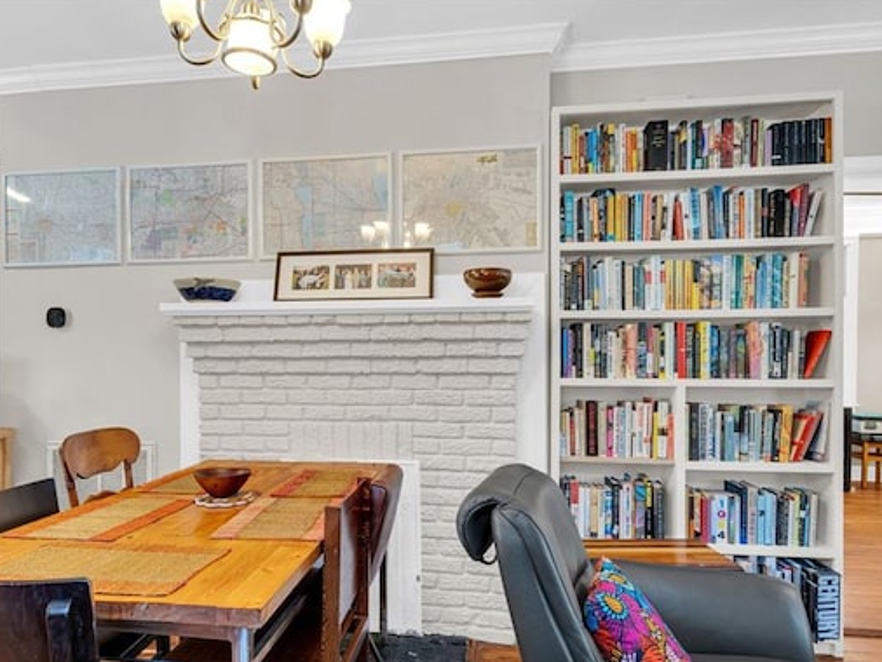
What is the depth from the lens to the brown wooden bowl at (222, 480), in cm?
188.2
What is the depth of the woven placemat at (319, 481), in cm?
223.3
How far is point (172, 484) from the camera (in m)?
2.152
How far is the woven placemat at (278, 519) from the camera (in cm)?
172.7
